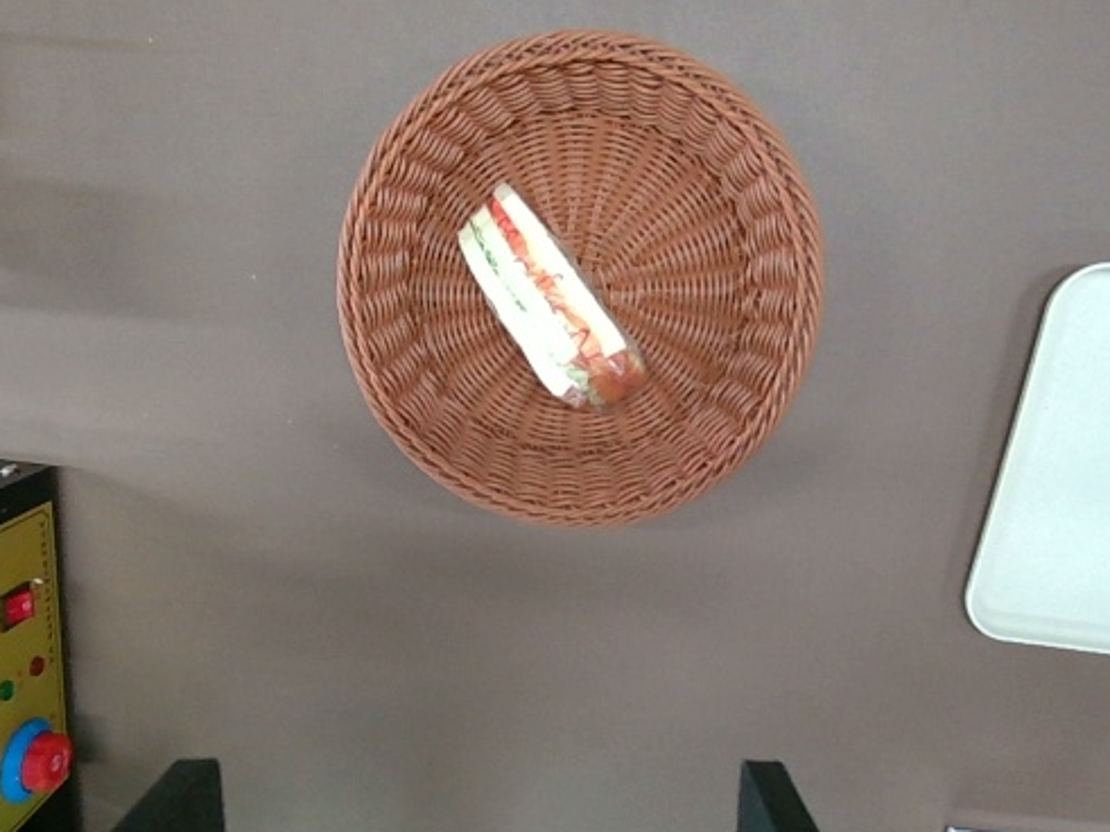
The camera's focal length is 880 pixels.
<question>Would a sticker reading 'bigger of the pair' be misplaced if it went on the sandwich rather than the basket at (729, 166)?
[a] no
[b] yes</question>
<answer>b</answer>
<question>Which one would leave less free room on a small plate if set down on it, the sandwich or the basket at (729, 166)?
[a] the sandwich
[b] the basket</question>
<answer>b</answer>
